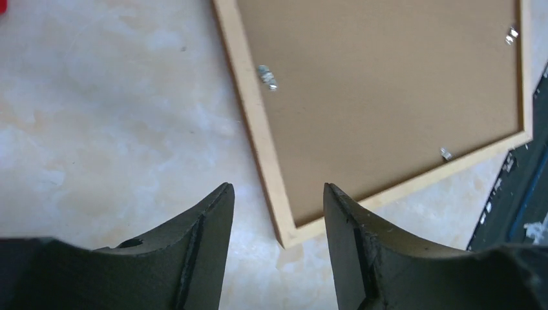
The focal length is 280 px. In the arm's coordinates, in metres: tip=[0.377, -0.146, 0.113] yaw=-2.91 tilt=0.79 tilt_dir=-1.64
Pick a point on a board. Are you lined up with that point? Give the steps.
Board: at (402, 75)
Spot straight below the gripper: (246, 163)
Error right in the picture ≈ 0.157 m
Error up in the picture ≈ 0.082 m
Picture right, in the arm's axes = (cos(yaw), sin(yaw)) = (cos(-2.91), sin(-2.91)) = (-0.973, -0.230)
Picture up, in the arm's axes = (-sin(yaw), cos(yaw)) = (0.230, -0.973)
Move = error right × picture right + error up × picture up = 0.157 × (-0.973, -0.230) + 0.082 × (0.230, -0.973) = (-0.134, -0.116) m
Target = tip + move = (0.377, -0.146) + (-0.134, -0.116) = (0.243, -0.262) m
Distance to move = √((-0.134)² + (-0.116)²) = 0.177 m
Lined up (within 0.02 m)? 0.177 ≥ 0.02, so no
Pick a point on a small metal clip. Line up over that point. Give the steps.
Small metal clip: at (265, 74)
Spot straight below the gripper: (246, 163)
Error right in the picture ≈ 0.016 m
Error up in the picture ≈ 0.075 m
Picture right, in the arm's axes = (cos(yaw), sin(yaw)) = (cos(-2.91), sin(-2.91)) = (-0.973, -0.230)
Picture up, in the arm's axes = (-sin(yaw), cos(yaw)) = (0.230, -0.973)
Move = error right × picture right + error up × picture up = 0.016 × (-0.973, -0.230) + 0.075 × (0.230, -0.973) = (0.002, -0.077) m
Target = tip + move = (0.377, -0.146) + (0.002, -0.077) = (0.379, -0.223) m
Distance to move = √(0.002² + (-0.077)²) = 0.077 m
Lined up before the move (within 0.02 m)? 0.077 ≥ 0.02, so no
